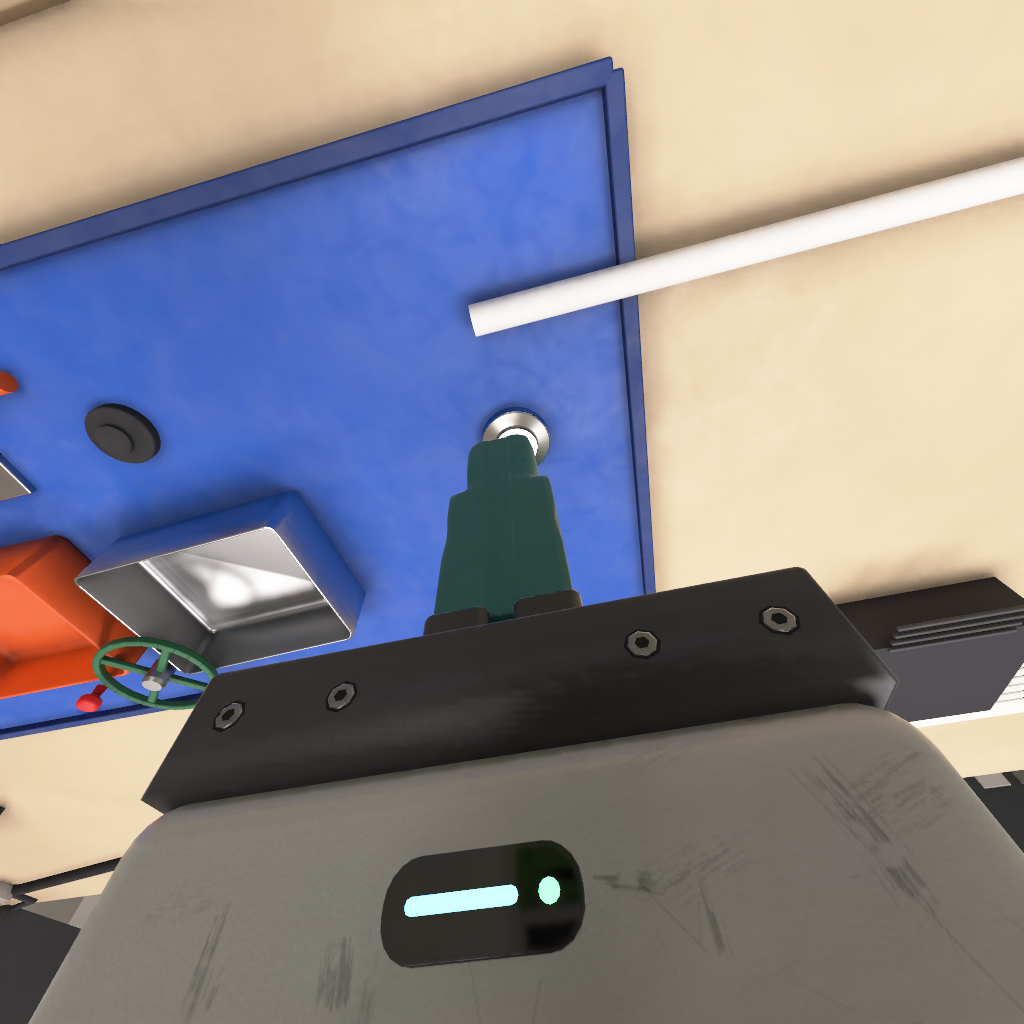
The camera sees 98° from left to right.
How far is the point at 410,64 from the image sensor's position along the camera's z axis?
0.268 metres

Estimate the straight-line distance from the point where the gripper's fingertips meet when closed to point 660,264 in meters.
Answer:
0.239

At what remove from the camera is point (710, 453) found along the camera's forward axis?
0.428m

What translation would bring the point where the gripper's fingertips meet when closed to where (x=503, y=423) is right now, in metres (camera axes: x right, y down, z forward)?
(-0.006, -0.061, 0.219)

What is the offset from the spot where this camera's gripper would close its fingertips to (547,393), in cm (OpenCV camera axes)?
(3.1, -8.6, 21.9)

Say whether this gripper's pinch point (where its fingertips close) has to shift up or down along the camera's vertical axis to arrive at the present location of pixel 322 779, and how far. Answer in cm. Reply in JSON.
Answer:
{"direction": "down", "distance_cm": 4.7}

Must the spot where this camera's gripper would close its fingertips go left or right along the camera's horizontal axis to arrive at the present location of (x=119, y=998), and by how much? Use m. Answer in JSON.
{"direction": "left", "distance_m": 0.035}

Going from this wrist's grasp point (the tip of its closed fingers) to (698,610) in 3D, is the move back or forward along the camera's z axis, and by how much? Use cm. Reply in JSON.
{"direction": "back", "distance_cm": 9.1}

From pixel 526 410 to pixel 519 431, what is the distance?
0.76 inches

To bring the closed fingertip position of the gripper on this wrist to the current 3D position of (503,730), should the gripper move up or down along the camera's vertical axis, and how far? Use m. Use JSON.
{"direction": "down", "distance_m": 0.040}

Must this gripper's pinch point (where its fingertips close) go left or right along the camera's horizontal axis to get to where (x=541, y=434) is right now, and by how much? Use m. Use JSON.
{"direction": "right", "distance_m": 0.027}

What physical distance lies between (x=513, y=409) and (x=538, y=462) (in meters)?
0.053

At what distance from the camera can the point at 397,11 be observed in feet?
0.836

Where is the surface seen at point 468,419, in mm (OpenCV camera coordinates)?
(-37, -79, 382)

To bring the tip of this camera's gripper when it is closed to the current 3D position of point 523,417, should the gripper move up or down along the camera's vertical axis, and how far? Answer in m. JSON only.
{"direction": "up", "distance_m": 0.066}

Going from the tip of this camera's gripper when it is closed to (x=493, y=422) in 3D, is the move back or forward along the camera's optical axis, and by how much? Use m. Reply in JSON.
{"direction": "forward", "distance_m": 0.220}

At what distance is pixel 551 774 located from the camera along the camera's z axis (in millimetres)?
49

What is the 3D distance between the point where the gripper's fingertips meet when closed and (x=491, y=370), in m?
0.230

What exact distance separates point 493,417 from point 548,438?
5.0 centimetres

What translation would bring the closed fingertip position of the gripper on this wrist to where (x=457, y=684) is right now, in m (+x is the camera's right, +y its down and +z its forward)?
(-0.006, 0.037, -0.092)
